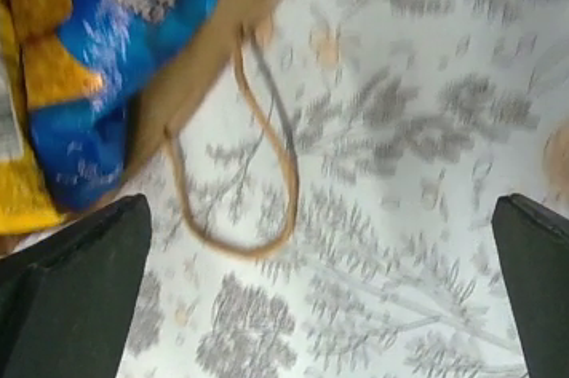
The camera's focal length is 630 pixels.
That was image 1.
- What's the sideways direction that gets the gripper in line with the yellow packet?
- Left
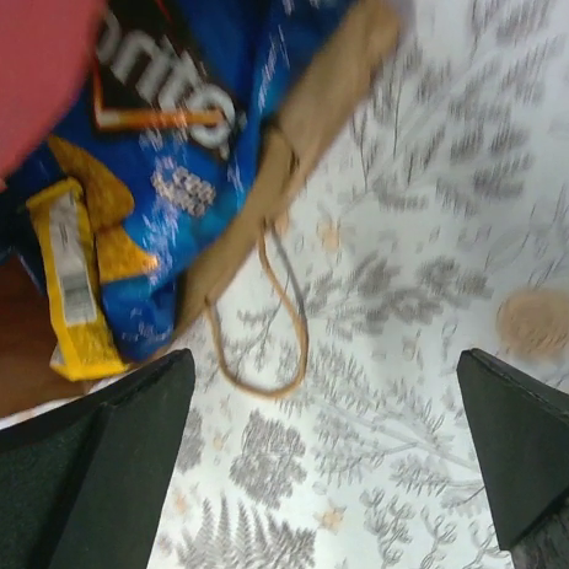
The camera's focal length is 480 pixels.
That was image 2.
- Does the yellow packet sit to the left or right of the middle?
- Left
